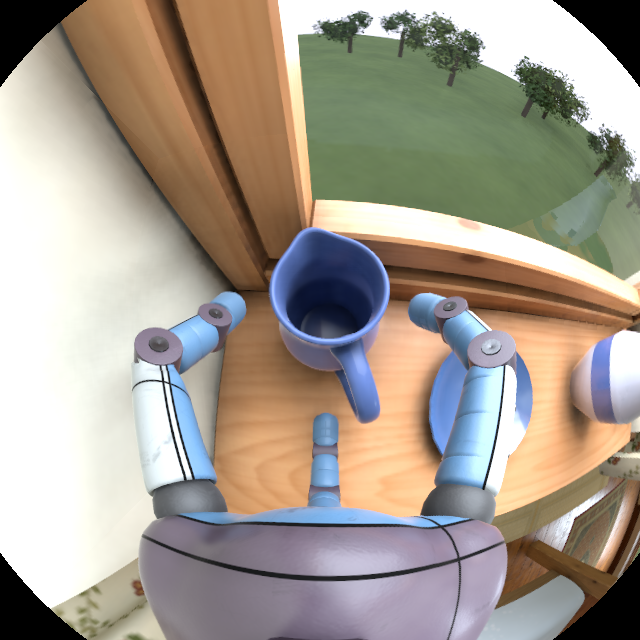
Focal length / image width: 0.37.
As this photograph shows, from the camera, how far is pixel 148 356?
0.060 metres

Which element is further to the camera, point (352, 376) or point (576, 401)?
point (576, 401)

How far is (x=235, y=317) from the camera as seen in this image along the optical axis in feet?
0.356

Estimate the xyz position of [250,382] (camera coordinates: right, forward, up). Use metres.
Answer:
(-0.063, 0.204, -0.056)

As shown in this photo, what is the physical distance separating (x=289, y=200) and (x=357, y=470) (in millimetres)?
213

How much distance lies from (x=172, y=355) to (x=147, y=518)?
128mm

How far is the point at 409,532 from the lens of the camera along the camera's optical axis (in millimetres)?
23

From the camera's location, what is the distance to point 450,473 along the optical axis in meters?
0.042

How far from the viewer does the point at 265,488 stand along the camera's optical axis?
0.173m

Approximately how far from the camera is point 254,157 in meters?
0.097

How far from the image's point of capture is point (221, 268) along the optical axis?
19.1cm

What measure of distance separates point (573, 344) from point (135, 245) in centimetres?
46.6

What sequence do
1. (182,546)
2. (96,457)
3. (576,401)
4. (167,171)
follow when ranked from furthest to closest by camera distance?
1. (576,401)
2. (167,171)
3. (96,457)
4. (182,546)

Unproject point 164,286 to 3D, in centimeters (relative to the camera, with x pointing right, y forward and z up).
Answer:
(-9.5, 12.4, 2.1)

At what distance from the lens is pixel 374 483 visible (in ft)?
0.565

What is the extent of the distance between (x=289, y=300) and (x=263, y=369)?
0.070 meters

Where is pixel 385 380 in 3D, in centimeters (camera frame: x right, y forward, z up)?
(5.8, 20.0, -5.3)

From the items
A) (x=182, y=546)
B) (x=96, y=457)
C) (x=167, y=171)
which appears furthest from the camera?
(x=167, y=171)

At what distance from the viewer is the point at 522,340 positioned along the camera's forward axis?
0.203m

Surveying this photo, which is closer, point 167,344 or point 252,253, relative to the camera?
point 167,344

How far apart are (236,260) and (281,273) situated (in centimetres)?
7.1

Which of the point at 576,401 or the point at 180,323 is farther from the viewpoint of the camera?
the point at 576,401

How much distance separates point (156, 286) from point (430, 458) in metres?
0.252
